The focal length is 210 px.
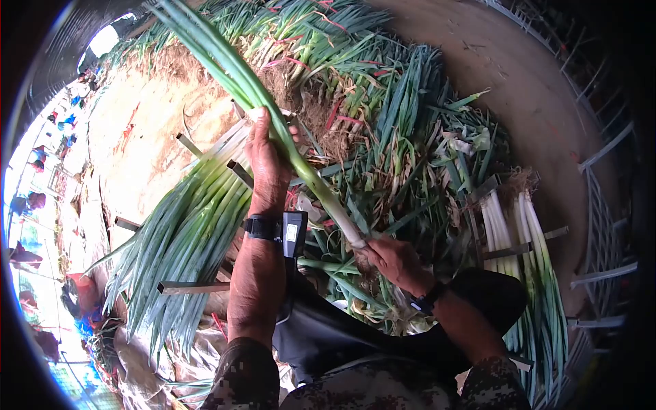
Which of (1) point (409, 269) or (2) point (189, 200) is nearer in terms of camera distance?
(1) point (409, 269)

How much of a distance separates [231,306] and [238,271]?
0.057 m

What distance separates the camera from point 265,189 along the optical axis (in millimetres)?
312

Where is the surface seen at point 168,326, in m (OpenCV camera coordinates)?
(-0.521, 0.409, 0.457)

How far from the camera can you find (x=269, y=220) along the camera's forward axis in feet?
1.014

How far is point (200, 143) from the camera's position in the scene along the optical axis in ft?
3.577

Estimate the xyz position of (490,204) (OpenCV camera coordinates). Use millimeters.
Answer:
(588, 2, 575)

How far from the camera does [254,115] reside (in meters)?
0.314

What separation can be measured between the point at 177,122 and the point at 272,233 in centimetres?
146.3

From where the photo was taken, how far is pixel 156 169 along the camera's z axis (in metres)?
1.066

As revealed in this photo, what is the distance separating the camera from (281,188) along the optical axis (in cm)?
33.0

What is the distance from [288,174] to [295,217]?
8.3 centimetres

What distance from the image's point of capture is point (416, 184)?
81.1 centimetres

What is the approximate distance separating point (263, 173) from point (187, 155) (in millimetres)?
1093

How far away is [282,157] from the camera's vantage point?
0.340 m

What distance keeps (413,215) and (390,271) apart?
0.477 m

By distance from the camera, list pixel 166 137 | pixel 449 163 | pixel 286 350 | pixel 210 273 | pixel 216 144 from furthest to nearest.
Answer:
pixel 166 137 → pixel 449 163 → pixel 216 144 → pixel 210 273 → pixel 286 350

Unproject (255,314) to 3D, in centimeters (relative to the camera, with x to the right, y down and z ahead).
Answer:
(-10.3, 16.4, 26.7)

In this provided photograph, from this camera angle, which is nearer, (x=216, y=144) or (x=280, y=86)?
(x=216, y=144)

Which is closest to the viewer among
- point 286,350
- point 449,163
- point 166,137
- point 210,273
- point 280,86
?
point 286,350

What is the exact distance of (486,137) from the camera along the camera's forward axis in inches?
27.42

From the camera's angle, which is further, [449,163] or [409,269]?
[449,163]

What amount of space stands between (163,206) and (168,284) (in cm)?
29.7
